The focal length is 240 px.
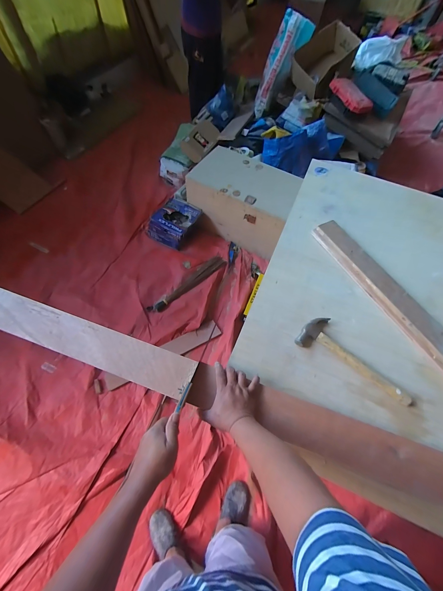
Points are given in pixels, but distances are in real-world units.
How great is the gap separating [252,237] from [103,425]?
1431 millimetres

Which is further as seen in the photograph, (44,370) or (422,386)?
(44,370)

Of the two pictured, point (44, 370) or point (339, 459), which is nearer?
point (339, 459)

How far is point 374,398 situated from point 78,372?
1377 millimetres

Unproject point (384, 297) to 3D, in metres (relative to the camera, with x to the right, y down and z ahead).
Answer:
(0.511, 0.006, 0.751)

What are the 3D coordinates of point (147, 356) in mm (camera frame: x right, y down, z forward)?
(-196, 162, 634)

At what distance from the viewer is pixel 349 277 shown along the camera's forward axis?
79.5 centimetres

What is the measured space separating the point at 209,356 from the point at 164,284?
57.4 centimetres

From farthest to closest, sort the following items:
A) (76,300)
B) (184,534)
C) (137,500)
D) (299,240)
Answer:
(76,300)
(184,534)
(299,240)
(137,500)

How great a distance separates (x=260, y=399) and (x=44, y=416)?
1.281 m

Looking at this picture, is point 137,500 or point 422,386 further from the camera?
point 422,386

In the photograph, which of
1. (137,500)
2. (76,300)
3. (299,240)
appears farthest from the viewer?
(76,300)

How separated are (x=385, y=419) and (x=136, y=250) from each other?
164.3 cm

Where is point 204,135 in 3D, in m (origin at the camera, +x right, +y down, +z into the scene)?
(-0.143, -1.316, 1.966)

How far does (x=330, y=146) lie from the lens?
197.9 cm

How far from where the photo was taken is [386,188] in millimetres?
1024

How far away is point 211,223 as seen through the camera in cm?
176.0

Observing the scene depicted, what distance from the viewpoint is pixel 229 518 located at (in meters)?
1.032

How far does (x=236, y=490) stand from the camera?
3.637ft

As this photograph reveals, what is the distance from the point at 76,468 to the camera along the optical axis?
3.682 feet

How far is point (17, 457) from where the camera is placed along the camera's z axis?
1.105m

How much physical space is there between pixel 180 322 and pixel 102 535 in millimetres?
1153

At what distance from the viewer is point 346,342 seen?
28.11 inches
